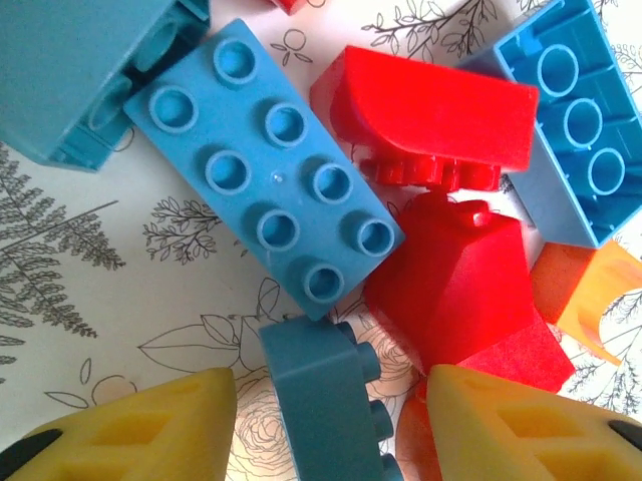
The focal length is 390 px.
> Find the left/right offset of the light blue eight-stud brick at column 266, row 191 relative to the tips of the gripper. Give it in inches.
0.6 inches left, more or less.
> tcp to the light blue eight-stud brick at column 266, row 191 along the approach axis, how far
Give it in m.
Still 0.013 metres.
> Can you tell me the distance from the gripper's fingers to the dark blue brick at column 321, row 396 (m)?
It measures 0.017 metres.
